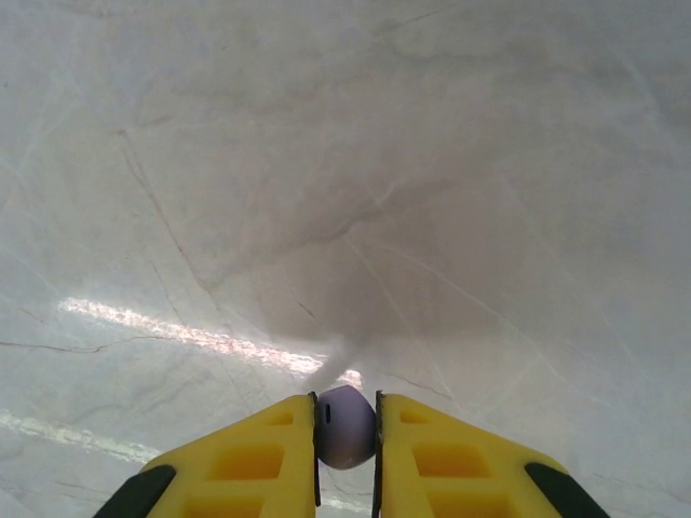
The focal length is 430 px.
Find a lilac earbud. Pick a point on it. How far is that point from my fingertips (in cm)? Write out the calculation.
Where the fingertips would meet: pixel (347, 420), depth ~ 9.3 cm
Lilac earbud: pixel (347, 428), depth ~ 8.3 cm
Ahead = object depth - fingertip depth = 8.3 - 9.3 = -1.0 cm
Right of the fingertips ~ 0.0 cm
Down from the fingertips ~ -0.2 cm
Total distance = sqrt(ahead**2 + right**2 + down**2) = sqrt((-1.0)**2 + 0.0**2 + (-0.2)**2) = 1.0 cm
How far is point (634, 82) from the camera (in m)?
0.09
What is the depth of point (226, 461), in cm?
6.8
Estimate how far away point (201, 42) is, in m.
0.09
